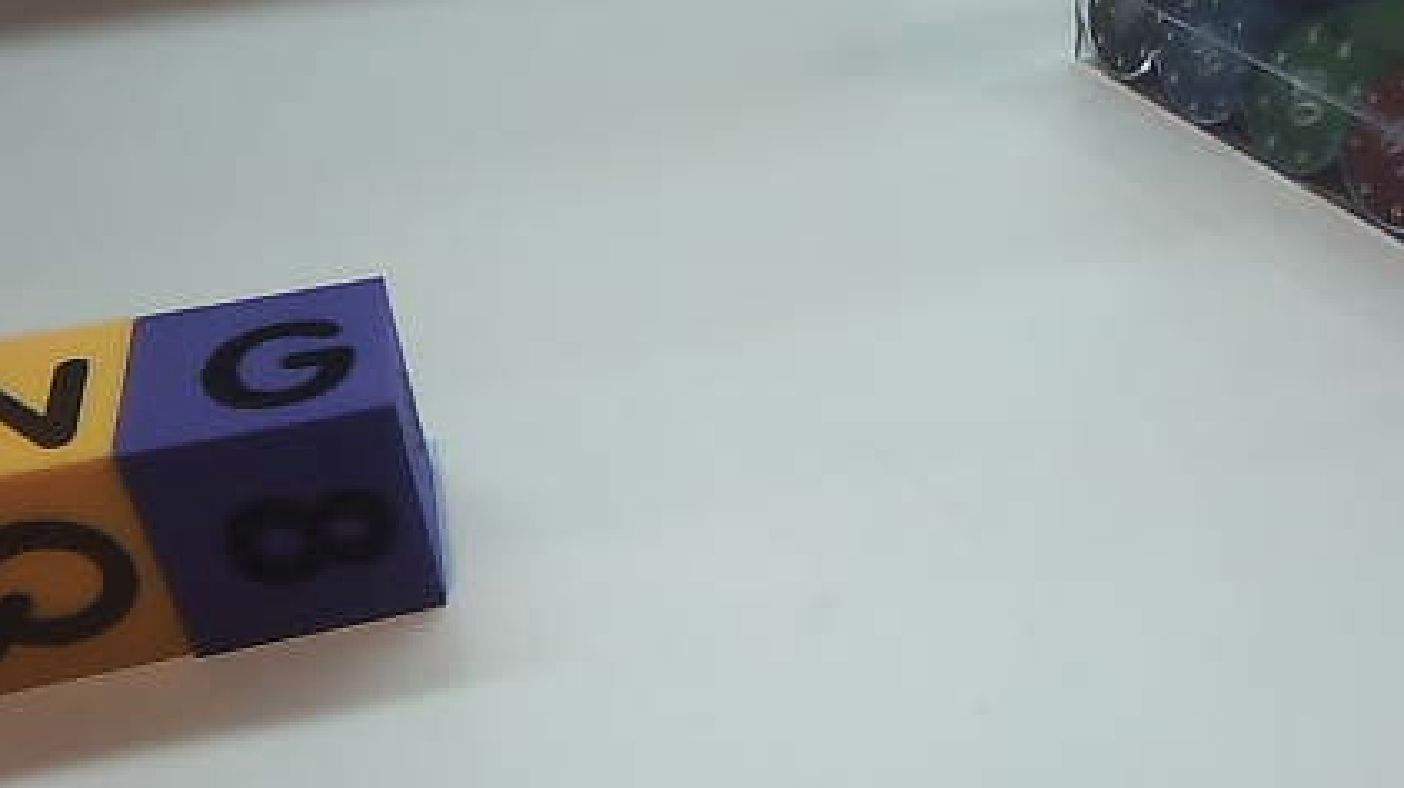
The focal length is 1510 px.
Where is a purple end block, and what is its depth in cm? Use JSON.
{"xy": [271, 460], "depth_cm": 28.2}
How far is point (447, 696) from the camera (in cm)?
29.3
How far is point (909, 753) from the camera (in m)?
0.273
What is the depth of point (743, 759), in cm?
27.4
